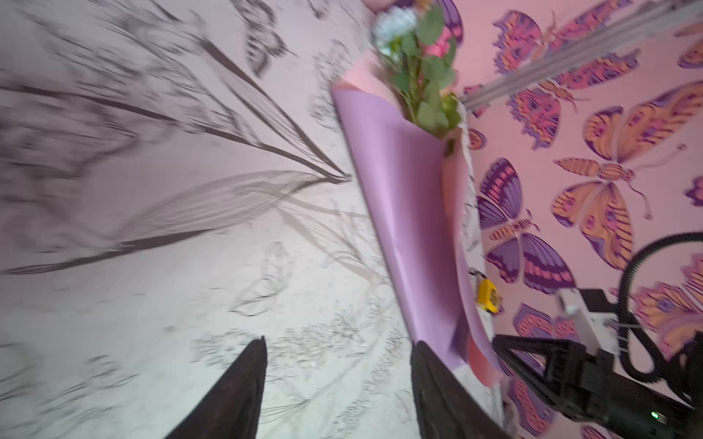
The bouquet @ <410, 212> closer than 20 cm to the fingertips? (yes/no)
Answer:
no
